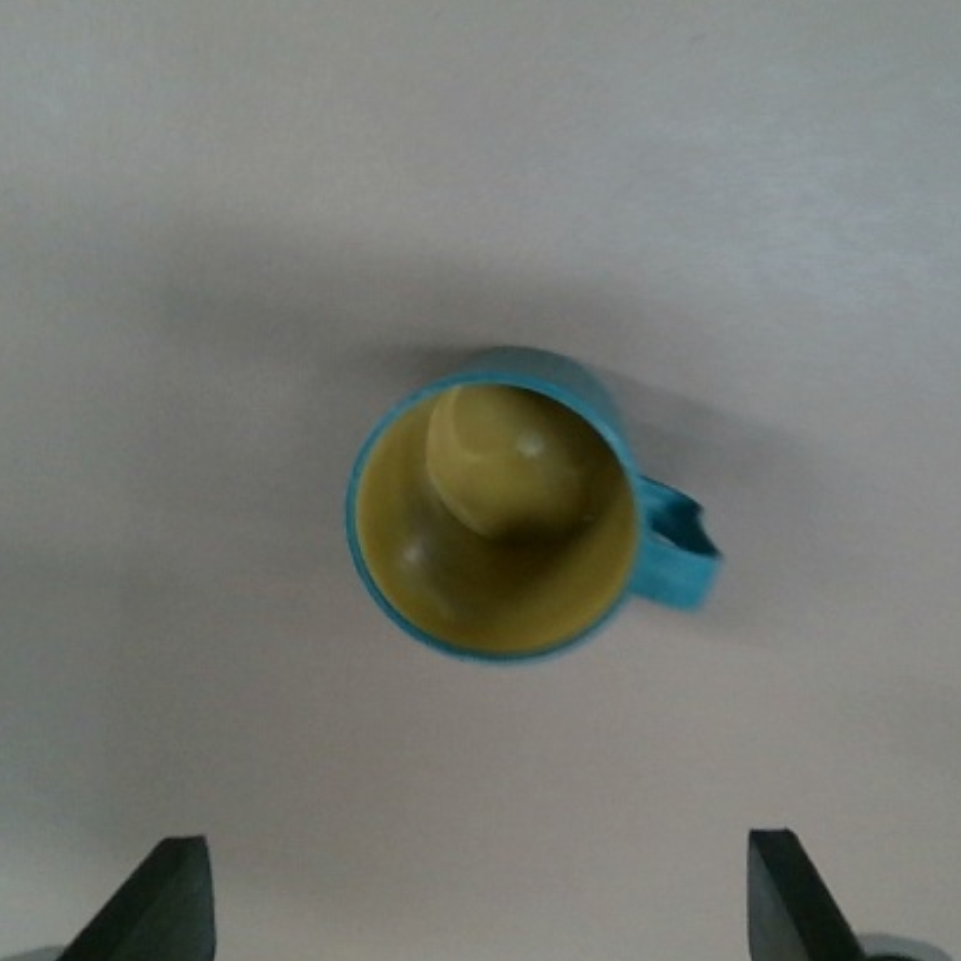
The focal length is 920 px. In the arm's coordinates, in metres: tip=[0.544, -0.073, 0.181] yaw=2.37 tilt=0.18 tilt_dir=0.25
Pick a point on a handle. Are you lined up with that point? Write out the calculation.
Handle: pixel (679, 559)
Going straight down, the gripper lands at: (548, 561)
Error right in the image ≈ 0.043 m
Error up in the image ≈ 0.012 m
Image right, in the arm's axes = (cos(yaw), sin(yaw)) = (cos(2.37), sin(2.37)) = (-0.717, 0.697)
Image up, in the arm's axes = (-sin(yaw), cos(yaw)) = (-0.697, -0.717)
Move = error right * image right + error up * image up = 0.043 * (-0.717, 0.697) + 0.012 * (-0.697, -0.717) = (-0.039, 0.021) m
New position = tip + move = (0.544, -0.073) + (-0.039, 0.021) = (0.505, -0.052) m
Length of the move = sqrt((-0.039)^2 + 0.021^2) = 0.044 m
Lined up (within 0.02 m)? 0.044 >= 0.02, so no
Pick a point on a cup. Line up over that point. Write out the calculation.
Cup: pixel (505, 519)
Going straight down, the gripper lands at: (548, 561)
Error right in the image ≈ -0.016 m
Error up in the image ≈ 0.012 m
Image right, in the arm's axes = (cos(yaw), sin(yaw)) = (cos(2.37), sin(2.37)) = (-0.717, 0.697)
Image up, in the arm's axes = (-sin(yaw), cos(yaw)) = (-0.697, -0.717)
Move = error right * image right + error up * image up = -0.016 * (-0.717, 0.697) + 0.012 * (-0.697, -0.717) = (0.003, -0.020) m
New position = tip + move = (0.544, -0.073) + (0.003, -0.020) = (0.547, -0.093) m
Length of the move = sqrt(0.003^2 + (-0.020)^2) = 0.02022 m
Lined up already (within 0.02 m)? 0.02022 >= 0.02, so no
